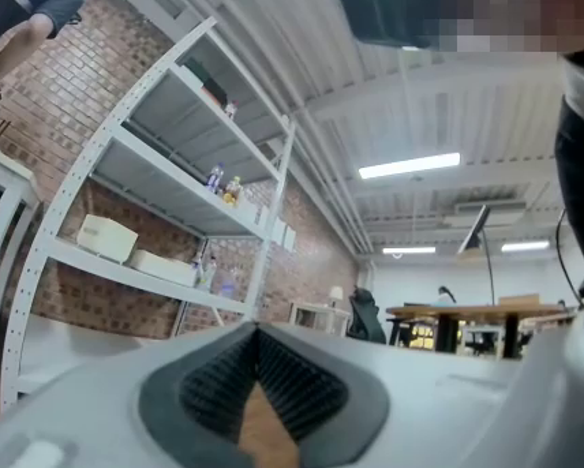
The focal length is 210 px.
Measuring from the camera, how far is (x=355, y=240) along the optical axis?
488.7 cm

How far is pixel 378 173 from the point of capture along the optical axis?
2465mm

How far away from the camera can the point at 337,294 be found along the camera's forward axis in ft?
9.97

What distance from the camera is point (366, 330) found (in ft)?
6.01

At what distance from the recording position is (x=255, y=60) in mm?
1557

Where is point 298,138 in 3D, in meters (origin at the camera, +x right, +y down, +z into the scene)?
(0.108, -1.173, 2.414)

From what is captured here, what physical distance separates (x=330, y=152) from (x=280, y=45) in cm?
153.2

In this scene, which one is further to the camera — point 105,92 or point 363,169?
point 363,169

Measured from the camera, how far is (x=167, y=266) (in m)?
0.74

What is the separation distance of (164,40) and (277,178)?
1557mm

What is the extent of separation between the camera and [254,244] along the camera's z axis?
2.02 metres

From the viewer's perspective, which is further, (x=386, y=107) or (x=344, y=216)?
(x=344, y=216)

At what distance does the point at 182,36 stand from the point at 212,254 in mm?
1887

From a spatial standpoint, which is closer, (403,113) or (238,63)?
(238,63)

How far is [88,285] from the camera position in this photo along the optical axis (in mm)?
760

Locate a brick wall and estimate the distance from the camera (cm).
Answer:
[74, 81], 58.0 cm

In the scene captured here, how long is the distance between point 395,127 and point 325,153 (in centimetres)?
100.0

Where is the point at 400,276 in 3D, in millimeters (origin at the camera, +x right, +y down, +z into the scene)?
(2776, 1072, 5139)
